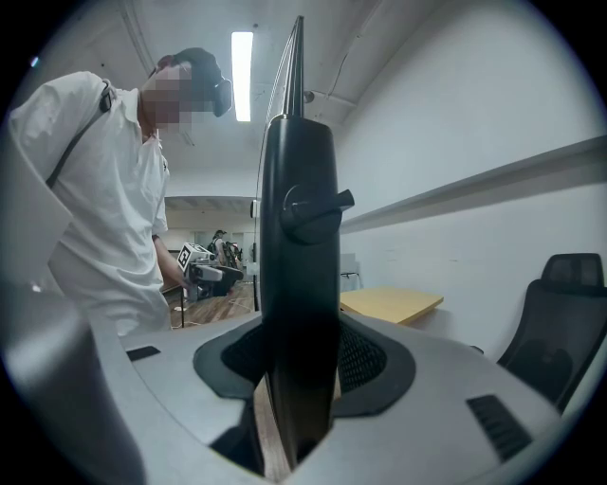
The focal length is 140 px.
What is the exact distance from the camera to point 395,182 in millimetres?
1201

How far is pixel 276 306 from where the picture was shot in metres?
0.08

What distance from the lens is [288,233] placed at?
79 mm

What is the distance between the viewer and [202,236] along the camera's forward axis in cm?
498.9

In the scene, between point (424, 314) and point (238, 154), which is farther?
point (238, 154)

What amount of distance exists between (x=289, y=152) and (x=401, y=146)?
1.61 meters

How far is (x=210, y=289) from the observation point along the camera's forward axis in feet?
1.11

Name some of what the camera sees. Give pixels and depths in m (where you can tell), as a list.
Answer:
- yellow tabletop [391,304]: 0.831 m
- black office chair [559,322]
- knob [308,210]: 0.077 m

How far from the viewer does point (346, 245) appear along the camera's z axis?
2250mm

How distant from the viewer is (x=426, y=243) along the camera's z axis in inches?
39.46

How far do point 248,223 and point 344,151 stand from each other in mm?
4582

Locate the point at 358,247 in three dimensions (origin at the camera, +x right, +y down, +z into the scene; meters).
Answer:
(0.771, 0.089, 1.928)

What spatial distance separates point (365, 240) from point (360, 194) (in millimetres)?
603

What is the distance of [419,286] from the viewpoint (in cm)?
103.7

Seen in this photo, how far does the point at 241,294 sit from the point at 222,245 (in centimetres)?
138.9

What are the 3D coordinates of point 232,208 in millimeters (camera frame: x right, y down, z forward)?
(-2866, -1313, 5345)

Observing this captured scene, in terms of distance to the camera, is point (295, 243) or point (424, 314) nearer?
point (295, 243)

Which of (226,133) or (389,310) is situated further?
(226,133)
